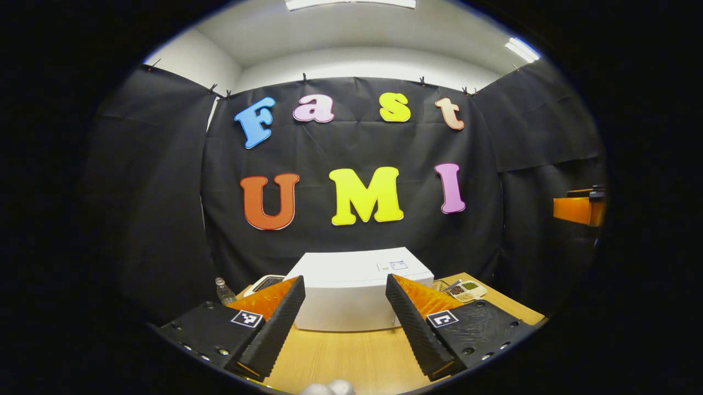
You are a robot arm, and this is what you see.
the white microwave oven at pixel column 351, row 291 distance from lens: 356 millimetres
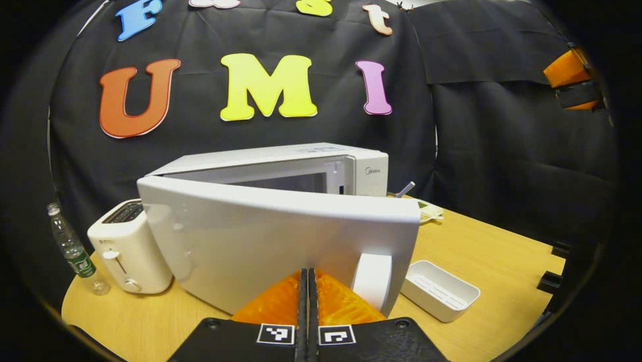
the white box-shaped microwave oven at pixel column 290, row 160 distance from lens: 306 millimetres
